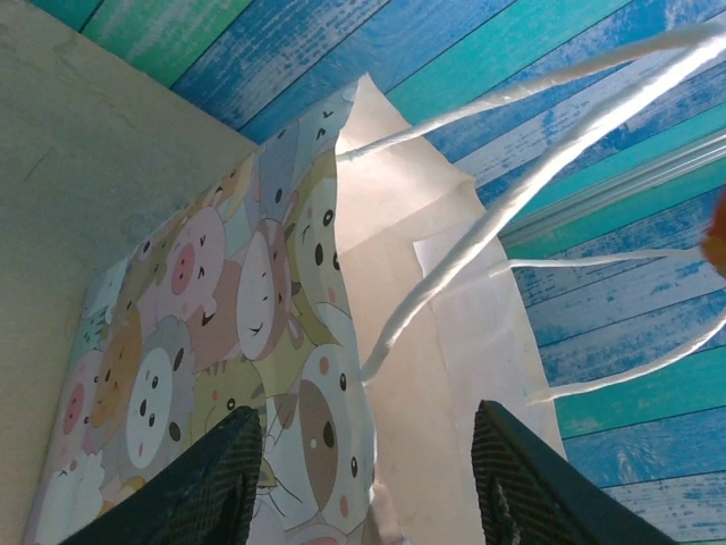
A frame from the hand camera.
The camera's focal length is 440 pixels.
[request] Compute the depth of pixel (295, 371) in camera coordinates.
[reply] About 14.2cm
[request] Compute the depth of pixel (343, 382) in camera coordinates.
[reply] About 11.9cm
[request] Compute the depth of pixel (272, 55) in camera coordinates.
[reply] About 48.8cm
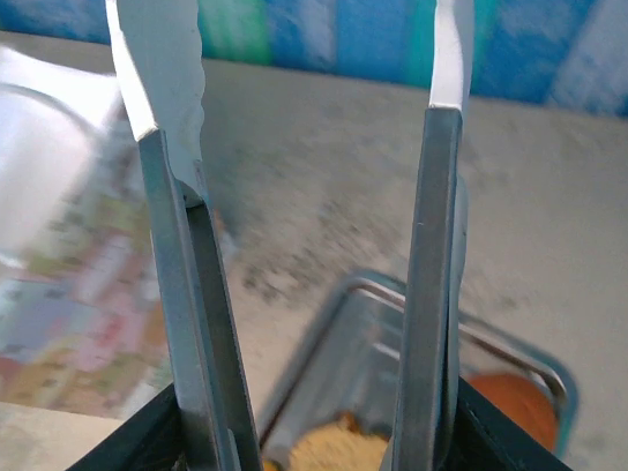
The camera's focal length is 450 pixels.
[request] Compute the depth of pixel (517, 447) in camera coordinates.
[reply] About 6.3cm
[request] Compute the depth of pixel (369, 326) in camera coordinates.
[reply] About 47.4cm
[request] Compute the depth of pixel (210, 69) in camera coordinates.
[reply] About 65.7cm
